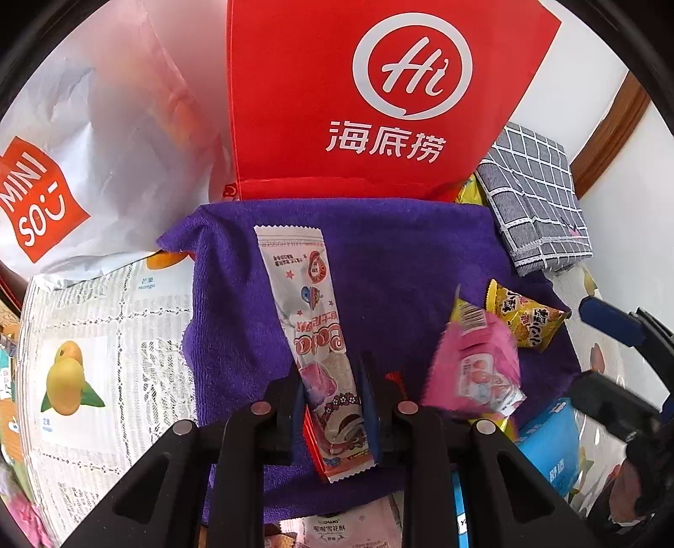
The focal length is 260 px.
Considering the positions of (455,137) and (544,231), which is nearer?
(455,137)

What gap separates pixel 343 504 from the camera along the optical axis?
106 millimetres

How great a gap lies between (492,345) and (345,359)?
0.09m

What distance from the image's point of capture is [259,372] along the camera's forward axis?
156 millimetres

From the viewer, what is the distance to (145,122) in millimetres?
96

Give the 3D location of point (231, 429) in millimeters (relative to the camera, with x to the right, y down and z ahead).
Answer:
(-31, 41, 66)

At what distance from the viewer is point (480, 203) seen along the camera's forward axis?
24.7 cm

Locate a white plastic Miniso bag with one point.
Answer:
(84, 160)

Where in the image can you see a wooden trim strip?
[611,135]

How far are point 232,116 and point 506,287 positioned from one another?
288 mm

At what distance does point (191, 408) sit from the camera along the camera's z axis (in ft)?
0.47

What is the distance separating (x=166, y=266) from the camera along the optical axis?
0.18 metres

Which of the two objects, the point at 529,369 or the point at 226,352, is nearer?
the point at 226,352

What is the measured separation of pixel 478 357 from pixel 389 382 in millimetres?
61

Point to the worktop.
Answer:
(105,358)

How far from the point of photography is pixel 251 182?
180mm

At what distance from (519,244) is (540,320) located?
0.284 ft

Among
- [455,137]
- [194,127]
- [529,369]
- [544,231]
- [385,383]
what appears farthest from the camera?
[544,231]

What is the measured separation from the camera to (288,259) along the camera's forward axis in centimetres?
9.7

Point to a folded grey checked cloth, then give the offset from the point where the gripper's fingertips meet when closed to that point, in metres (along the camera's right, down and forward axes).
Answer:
(535, 198), offset (0.272, -0.161, 0.120)

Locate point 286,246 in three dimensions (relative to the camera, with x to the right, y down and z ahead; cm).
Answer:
(-1.8, -1.8, 9.7)
